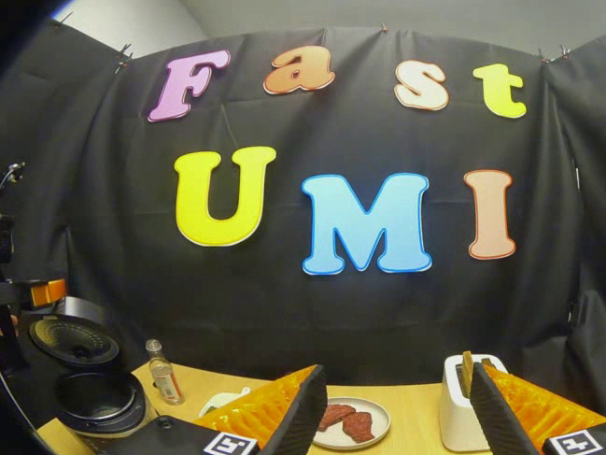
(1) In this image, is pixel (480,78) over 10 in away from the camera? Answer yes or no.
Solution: yes
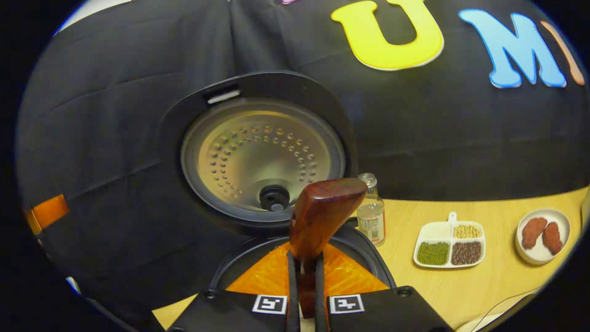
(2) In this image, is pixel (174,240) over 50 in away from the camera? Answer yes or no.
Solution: no
